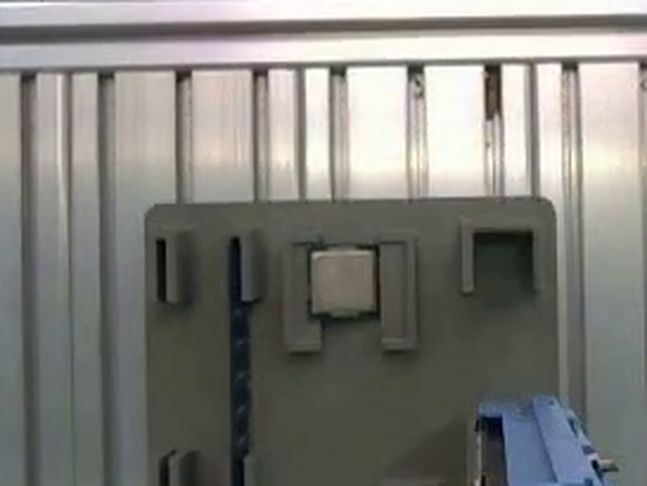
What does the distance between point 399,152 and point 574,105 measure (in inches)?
3.72

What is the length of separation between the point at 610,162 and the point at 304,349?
182mm

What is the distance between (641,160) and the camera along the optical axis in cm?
46.7

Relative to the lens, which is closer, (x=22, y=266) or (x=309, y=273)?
(x=309, y=273)

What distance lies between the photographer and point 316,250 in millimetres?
473

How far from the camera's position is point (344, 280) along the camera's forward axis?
1.544 ft

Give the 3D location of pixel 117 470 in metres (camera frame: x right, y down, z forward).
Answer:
(-0.103, 0.117, 0.505)

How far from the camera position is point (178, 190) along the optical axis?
506 millimetres

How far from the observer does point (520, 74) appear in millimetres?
477

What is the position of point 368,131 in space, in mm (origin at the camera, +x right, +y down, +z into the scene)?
(24, -57, 489)

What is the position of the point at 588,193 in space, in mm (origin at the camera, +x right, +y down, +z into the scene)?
(136, -26, 471)

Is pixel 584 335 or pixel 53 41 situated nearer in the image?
pixel 584 335

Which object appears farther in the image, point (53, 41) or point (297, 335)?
point (53, 41)

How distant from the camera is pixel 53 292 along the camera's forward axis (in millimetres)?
513

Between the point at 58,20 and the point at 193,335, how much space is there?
0.583 ft

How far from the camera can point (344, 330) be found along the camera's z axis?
47.8cm

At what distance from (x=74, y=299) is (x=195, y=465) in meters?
0.11

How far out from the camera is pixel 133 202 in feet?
1.67

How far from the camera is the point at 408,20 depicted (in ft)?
1.60

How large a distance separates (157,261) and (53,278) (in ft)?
0.23
